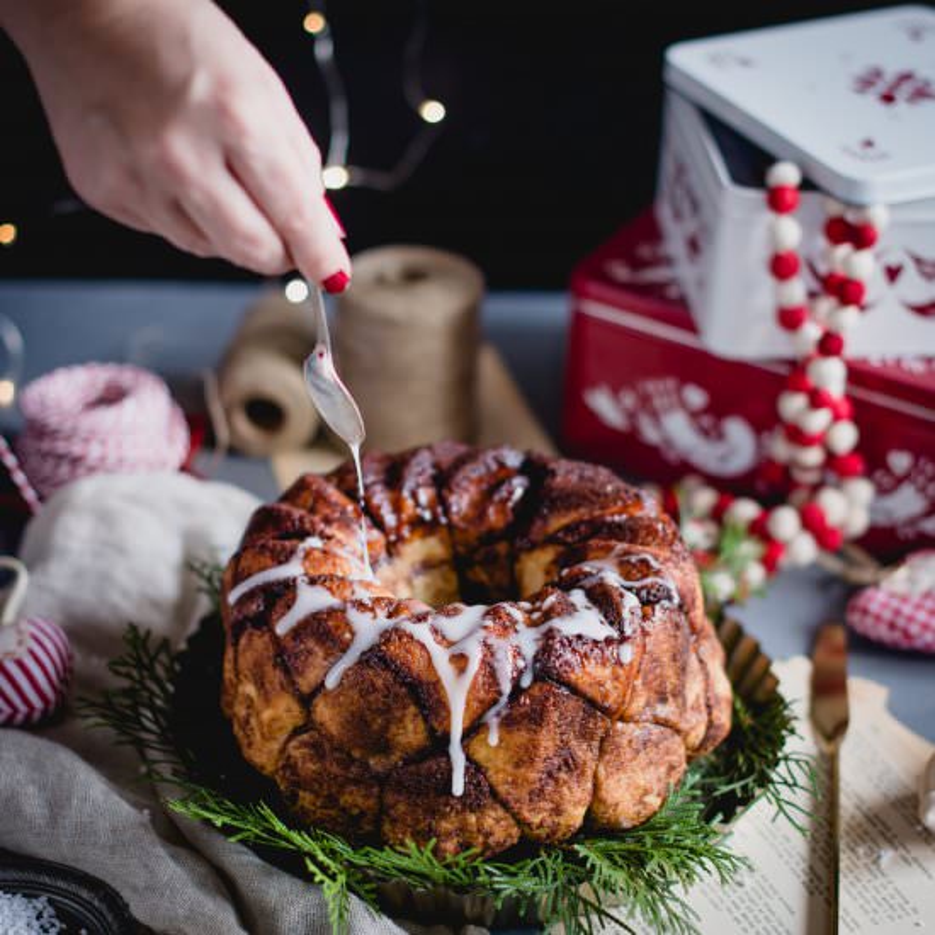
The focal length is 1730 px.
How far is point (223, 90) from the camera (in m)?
0.717
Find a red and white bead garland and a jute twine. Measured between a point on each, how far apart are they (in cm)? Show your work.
Red and white bead garland: pixel (801, 410), depth: about 99.6 cm
Jute twine: pixel (412, 344), depth: about 106.9 cm
Difference across the image: about 23.0 cm
Depth difference = 106.9 - 99.6 = 7.3 cm
Straight-line distance = sqrt(difference across the image^2 + depth difference^2) = sqrt(23.0^2 + 7.3^2) = 24.1 cm
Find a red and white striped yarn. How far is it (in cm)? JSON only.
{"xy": [99, 425], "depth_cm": 103.0}
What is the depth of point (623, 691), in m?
0.772
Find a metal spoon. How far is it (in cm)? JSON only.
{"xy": [330, 383], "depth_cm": 79.6}
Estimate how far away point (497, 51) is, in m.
1.200
